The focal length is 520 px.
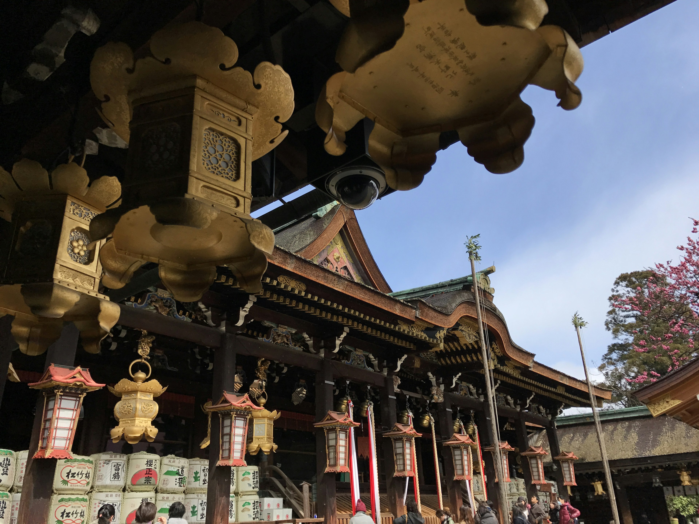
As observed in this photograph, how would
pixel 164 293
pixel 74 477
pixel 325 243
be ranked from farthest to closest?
pixel 325 243
pixel 164 293
pixel 74 477

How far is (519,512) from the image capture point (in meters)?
9.51

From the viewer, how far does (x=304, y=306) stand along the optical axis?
8.66 metres

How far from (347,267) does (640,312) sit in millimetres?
25262

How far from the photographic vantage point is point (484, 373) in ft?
42.6

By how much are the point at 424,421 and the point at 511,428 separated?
25.6 ft

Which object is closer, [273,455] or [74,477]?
[74,477]

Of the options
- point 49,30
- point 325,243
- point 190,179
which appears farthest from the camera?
point 325,243

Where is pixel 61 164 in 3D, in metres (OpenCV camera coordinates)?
(-1.49, -0.50, 2.71)

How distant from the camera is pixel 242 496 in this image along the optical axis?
26.1ft

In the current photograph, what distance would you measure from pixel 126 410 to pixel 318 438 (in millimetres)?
3430

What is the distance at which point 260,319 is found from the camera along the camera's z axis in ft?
28.7

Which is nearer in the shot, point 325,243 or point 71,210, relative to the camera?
point 71,210

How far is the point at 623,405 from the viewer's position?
3309 centimetres

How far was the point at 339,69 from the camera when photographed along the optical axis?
2.48 m

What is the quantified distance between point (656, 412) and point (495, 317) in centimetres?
483

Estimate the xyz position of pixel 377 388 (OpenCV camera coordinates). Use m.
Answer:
(0.61, 2.73, 11.30)

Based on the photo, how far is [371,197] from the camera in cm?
303

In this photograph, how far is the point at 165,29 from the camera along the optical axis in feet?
6.24

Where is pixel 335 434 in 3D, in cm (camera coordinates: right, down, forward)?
(-23, 293, 891)

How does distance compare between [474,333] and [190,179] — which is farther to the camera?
[474,333]

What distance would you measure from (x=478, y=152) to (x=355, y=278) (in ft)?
35.6

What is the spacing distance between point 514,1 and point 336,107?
23.2 inches
